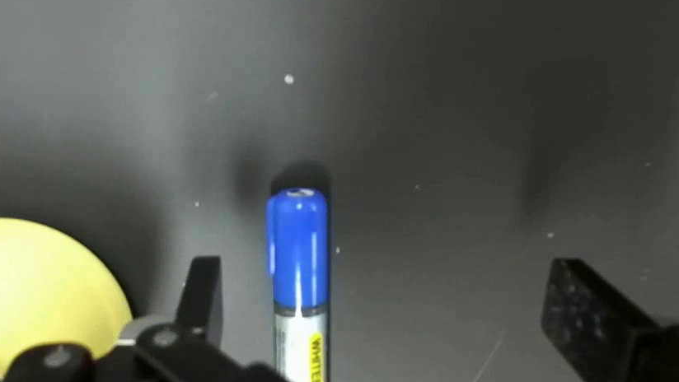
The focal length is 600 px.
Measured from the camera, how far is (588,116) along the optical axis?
20.1 centimetres

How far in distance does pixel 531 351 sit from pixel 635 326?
0.092m

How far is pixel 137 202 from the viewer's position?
0.651 feet

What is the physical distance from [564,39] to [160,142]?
130mm

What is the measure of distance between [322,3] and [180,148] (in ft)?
0.211

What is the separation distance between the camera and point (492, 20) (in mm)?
192

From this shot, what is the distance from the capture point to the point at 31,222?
196mm

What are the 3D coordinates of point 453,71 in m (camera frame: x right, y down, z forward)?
(0.035, -0.037, 0.195)

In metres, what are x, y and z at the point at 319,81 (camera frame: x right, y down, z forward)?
(-0.007, -0.035, 0.193)

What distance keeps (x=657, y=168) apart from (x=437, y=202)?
2.74 inches

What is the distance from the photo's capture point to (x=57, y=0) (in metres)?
0.182

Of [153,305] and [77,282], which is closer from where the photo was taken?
[77,282]

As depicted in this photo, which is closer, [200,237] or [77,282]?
[77,282]

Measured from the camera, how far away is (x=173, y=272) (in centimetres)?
20.5

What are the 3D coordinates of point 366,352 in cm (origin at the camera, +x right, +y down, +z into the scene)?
(0.9, 5.8, 21.6)

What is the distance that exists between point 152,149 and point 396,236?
0.086 m

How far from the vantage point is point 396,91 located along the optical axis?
0.640ft

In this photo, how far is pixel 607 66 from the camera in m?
0.197

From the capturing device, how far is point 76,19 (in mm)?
184

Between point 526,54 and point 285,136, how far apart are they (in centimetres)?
7.9
